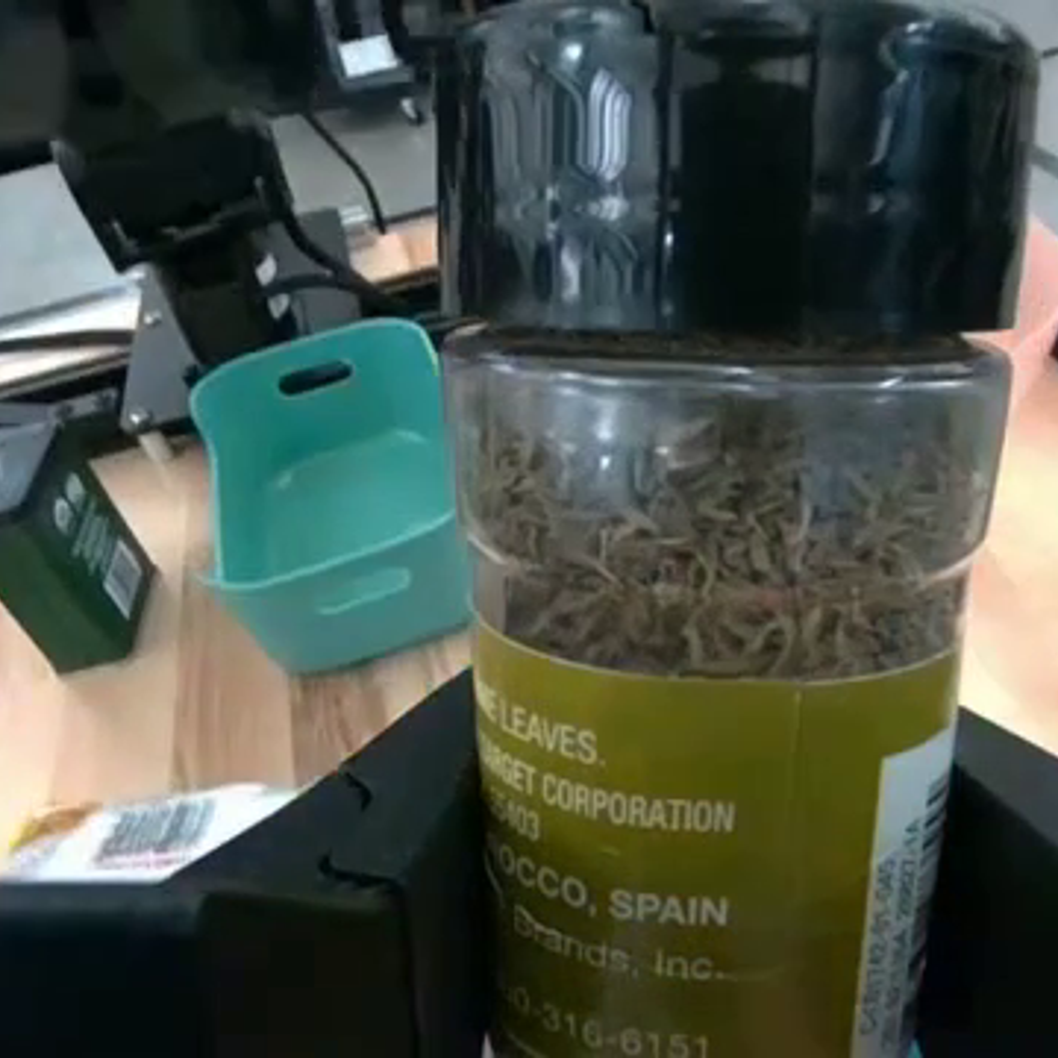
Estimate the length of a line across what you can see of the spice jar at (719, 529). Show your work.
True size ≈ 3.6 cm
Endpoints: (465, 529), (985, 529)
Size in the image = 985 - 465 = 520 px
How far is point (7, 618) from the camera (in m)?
0.411
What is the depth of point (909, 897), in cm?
7.3
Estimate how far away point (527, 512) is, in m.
0.063
